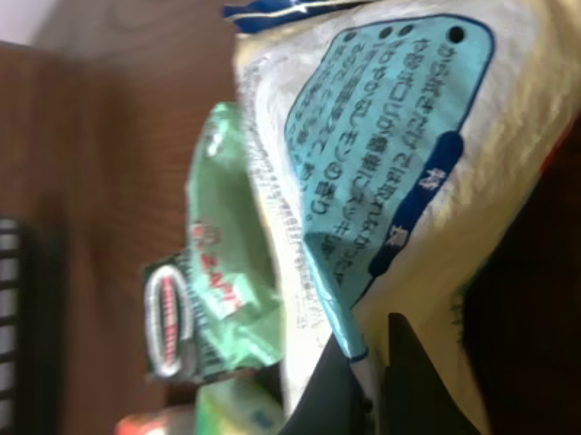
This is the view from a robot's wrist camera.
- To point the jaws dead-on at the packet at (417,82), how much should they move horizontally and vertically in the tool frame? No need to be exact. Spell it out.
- One centimetre to the right / five centimetres up.
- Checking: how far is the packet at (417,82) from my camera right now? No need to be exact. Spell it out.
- Ten centimetres.
